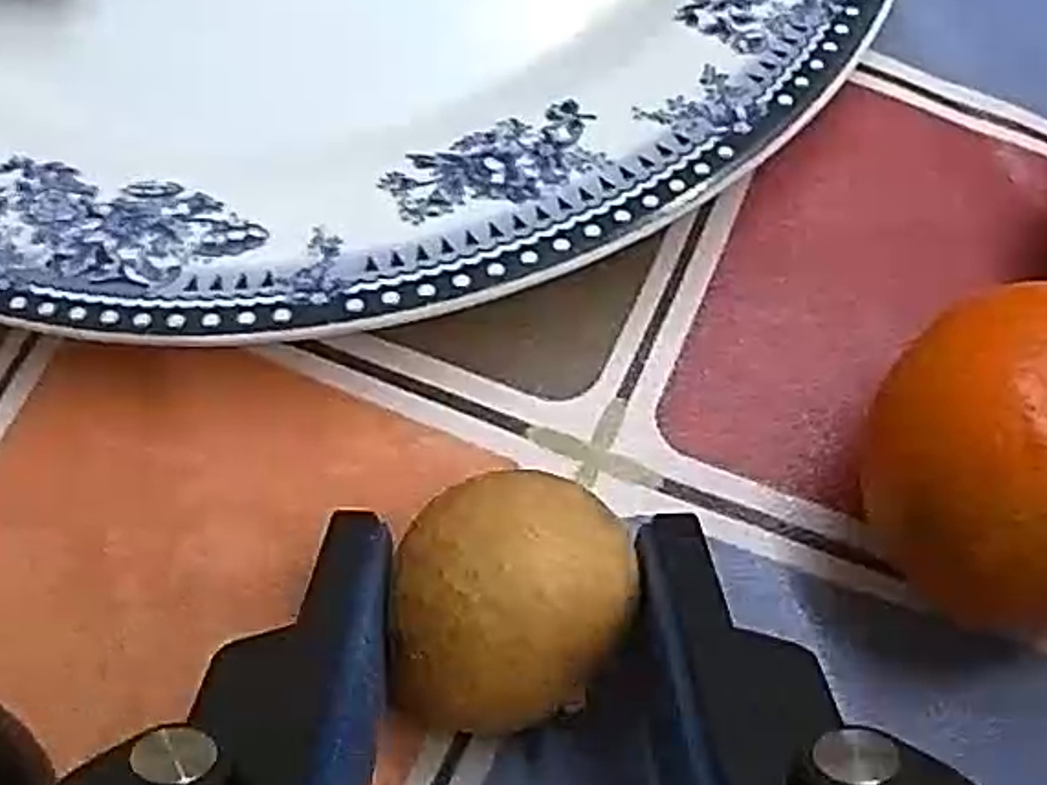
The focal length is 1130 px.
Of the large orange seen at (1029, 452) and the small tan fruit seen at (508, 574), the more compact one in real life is the small tan fruit.
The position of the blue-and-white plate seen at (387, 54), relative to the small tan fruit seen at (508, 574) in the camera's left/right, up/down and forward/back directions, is 2 cm to the left, 6 cm up and 6 cm forward.
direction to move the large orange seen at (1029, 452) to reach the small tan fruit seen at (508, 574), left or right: left
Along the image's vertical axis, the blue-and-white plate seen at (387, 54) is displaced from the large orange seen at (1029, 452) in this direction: up.
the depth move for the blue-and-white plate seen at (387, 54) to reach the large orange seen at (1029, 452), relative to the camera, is closer
